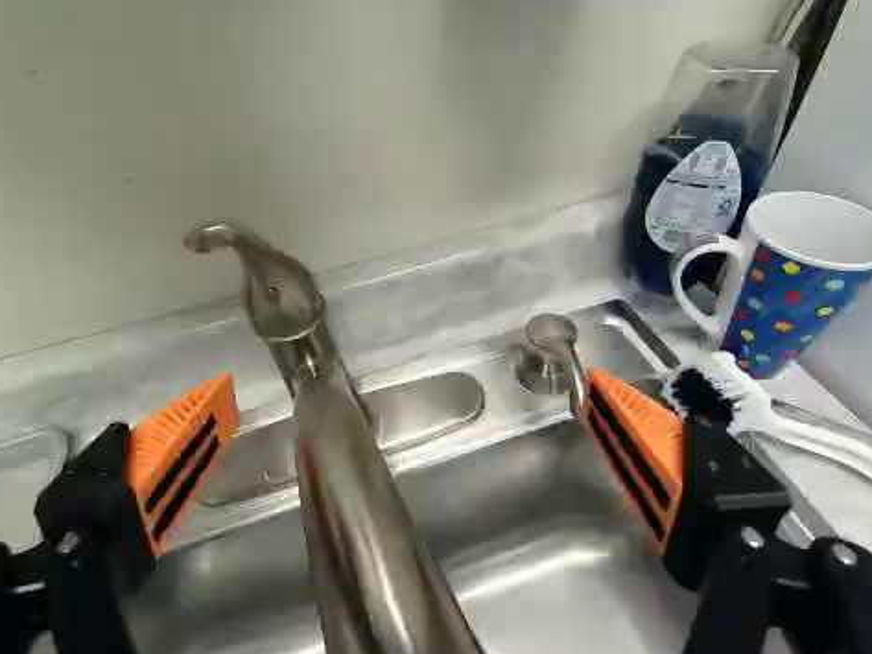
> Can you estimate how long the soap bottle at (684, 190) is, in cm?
21.6
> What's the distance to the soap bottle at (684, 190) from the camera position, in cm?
35.6
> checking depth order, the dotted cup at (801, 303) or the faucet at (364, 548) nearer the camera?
faucet
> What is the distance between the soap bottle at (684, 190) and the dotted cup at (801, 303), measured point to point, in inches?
4.5
